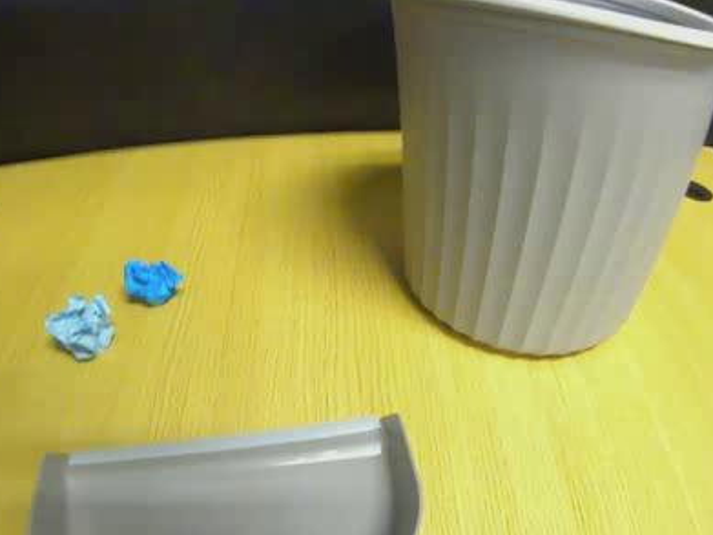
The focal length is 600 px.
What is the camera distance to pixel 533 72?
0.782ft

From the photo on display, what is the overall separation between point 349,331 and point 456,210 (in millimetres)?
121

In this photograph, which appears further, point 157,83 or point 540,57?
point 157,83

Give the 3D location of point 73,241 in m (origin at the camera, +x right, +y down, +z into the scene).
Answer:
(-0.245, -0.030, 0.468)

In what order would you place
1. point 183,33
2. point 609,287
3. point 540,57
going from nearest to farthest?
1. point 540,57
2. point 609,287
3. point 183,33

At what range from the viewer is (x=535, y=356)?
36.6 centimetres

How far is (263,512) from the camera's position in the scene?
0.861ft

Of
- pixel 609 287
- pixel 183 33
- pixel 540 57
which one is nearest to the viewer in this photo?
pixel 540 57

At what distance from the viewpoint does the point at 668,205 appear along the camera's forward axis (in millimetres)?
290

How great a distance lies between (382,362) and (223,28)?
36.0 centimetres

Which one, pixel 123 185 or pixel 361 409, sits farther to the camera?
pixel 123 185

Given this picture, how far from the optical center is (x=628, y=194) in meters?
0.272

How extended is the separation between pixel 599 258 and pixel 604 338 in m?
0.092

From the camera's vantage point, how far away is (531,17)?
218 millimetres

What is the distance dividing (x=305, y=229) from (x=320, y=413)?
21.1 cm

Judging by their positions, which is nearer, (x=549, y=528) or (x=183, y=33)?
(x=549, y=528)

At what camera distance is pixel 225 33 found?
1.593 ft

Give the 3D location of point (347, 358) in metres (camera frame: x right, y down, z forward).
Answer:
(-0.005, 0.065, 0.363)

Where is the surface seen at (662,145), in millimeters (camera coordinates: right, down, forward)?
(153, -70, 251)

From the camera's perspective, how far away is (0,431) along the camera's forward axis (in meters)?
0.298

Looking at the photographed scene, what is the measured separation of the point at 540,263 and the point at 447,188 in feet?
0.223

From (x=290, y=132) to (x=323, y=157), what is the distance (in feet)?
0.163

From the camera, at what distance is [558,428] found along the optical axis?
317 mm
